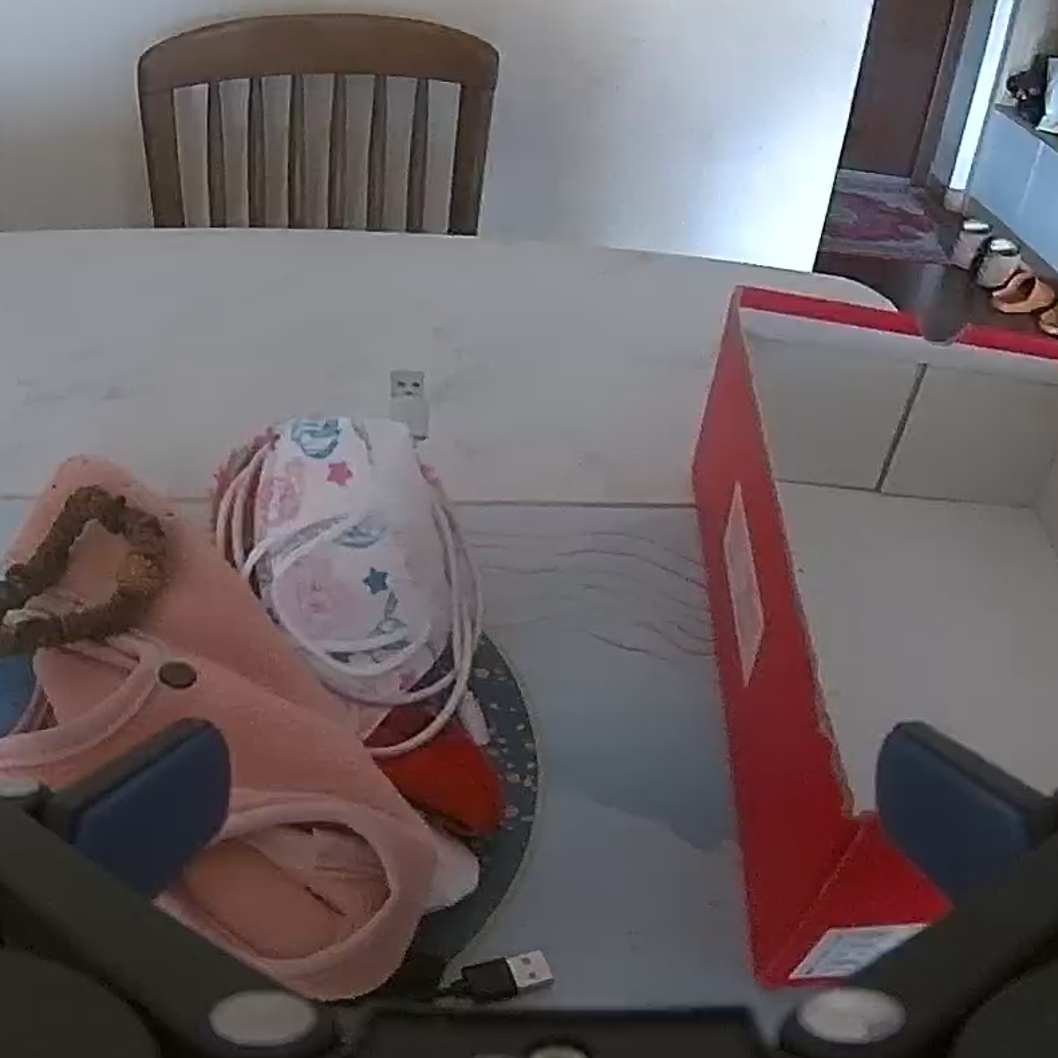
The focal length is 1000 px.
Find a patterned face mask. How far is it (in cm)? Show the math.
Pixel: (347, 524)
Opposite edges: (271, 428), (465, 696)
Span in pixels = sqrt((465 - 271)^2 + (696 - 428)^2) = 331 px
Real span ≈ 11.2 cm
Distance from the camera = focal length * real span / span in pixels = 1000 * 11.2 / 331 = 33.8 cm
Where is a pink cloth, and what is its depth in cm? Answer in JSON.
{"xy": [260, 792], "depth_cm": 25.0}
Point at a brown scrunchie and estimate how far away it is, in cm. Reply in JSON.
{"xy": [72, 577], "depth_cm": 31.7}
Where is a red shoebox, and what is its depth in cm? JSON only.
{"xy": [772, 604], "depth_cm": 30.6}
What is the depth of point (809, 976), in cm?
28.4
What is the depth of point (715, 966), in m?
0.29
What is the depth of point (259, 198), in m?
1.20
